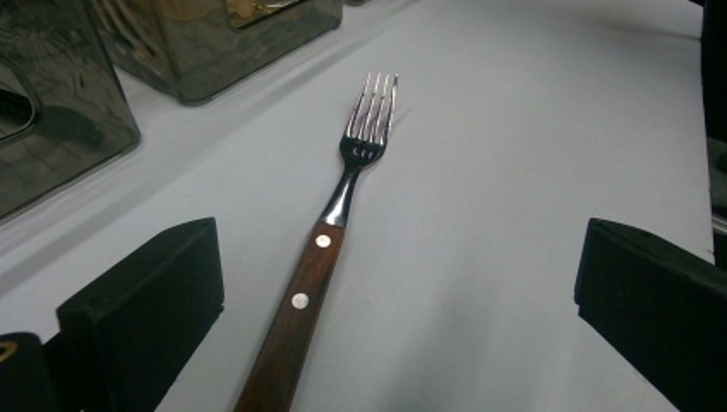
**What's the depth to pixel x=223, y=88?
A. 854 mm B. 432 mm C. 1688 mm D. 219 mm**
D

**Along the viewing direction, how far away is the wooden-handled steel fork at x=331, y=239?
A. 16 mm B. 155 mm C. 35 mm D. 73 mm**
B

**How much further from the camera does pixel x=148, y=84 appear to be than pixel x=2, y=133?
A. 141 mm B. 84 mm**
B

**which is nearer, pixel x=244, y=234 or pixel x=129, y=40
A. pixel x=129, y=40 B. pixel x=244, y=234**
B

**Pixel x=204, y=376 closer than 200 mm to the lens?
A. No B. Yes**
B

